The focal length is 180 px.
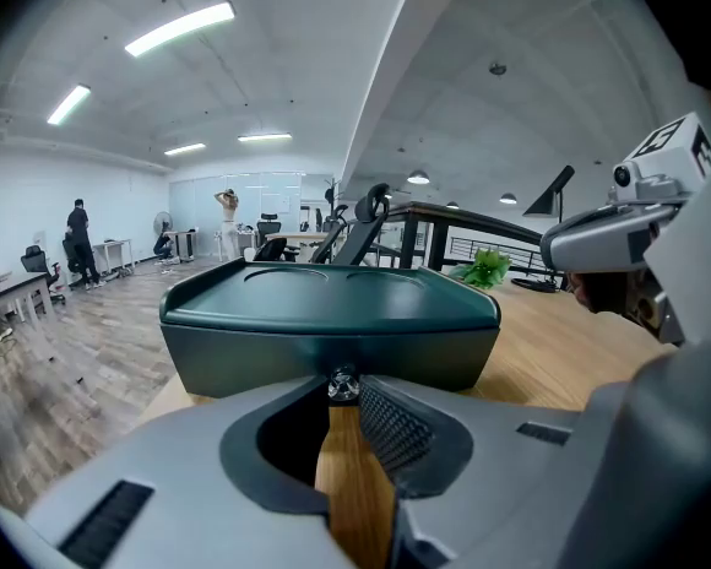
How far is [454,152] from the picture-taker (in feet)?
13.72

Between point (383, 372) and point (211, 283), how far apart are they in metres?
0.17

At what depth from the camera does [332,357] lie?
12.5 centimetres

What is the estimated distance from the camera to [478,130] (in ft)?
10.11

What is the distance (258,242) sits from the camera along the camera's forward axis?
3.88 metres

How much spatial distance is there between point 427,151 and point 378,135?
4.914 feet

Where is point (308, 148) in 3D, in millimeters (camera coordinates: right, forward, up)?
(-1240, 4216, 3642)

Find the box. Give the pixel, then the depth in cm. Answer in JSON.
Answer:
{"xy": [327, 326], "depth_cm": 11.1}

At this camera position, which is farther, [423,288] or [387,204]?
[387,204]

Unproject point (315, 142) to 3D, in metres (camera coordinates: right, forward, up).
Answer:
(-1.020, 4.097, 3.730)

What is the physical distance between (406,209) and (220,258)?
5.04m

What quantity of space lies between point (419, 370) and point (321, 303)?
0.09 metres

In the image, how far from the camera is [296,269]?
0.751 feet

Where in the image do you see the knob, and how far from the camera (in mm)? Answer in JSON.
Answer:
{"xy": [342, 386], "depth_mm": 107}

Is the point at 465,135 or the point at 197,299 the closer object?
the point at 197,299

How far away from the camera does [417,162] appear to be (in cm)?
496.0

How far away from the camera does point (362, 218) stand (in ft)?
2.81

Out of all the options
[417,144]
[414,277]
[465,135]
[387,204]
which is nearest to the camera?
[414,277]

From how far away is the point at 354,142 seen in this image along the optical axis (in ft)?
7.77
